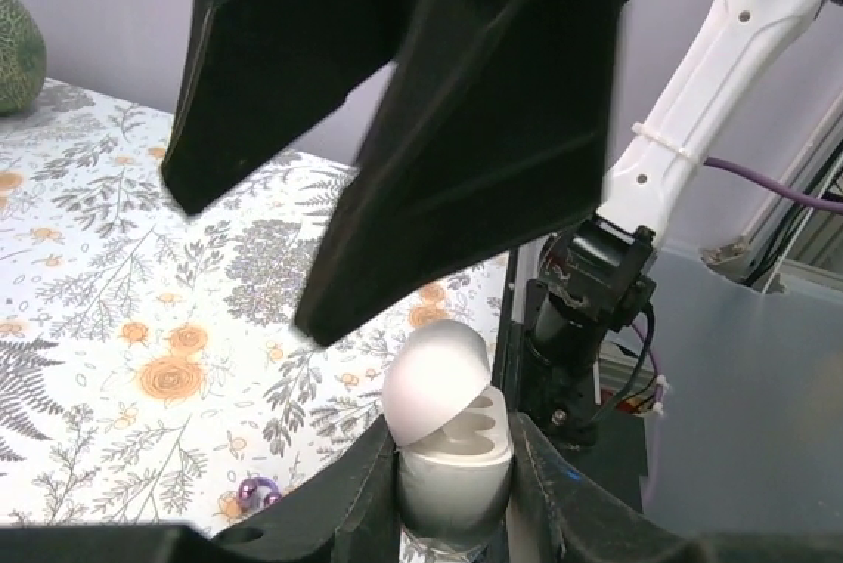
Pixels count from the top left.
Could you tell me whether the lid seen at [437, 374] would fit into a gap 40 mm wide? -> Yes
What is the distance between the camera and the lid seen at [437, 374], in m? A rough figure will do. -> 0.11
